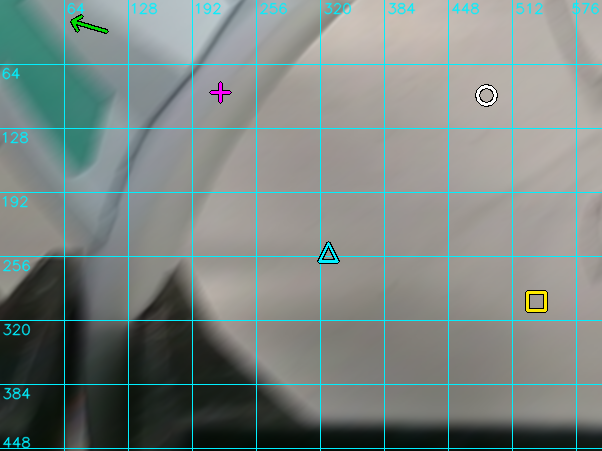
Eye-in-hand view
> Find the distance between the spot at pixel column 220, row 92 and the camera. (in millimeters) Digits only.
107
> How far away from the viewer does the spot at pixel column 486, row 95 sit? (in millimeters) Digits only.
379
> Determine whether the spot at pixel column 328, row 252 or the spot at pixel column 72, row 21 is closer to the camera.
spot at pixel column 72, row 21
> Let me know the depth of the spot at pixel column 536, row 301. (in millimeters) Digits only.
396
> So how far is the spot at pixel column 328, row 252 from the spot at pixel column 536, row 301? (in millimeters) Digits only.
91
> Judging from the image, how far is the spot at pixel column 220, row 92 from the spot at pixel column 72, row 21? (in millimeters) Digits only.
20
